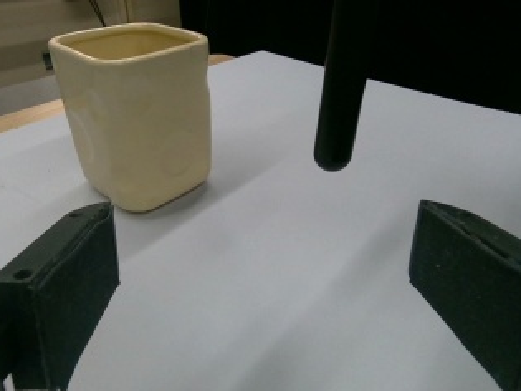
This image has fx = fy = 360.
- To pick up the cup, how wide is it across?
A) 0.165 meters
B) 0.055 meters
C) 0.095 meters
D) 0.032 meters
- C) 0.095 meters
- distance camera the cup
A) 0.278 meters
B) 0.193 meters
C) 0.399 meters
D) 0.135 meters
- B) 0.193 meters
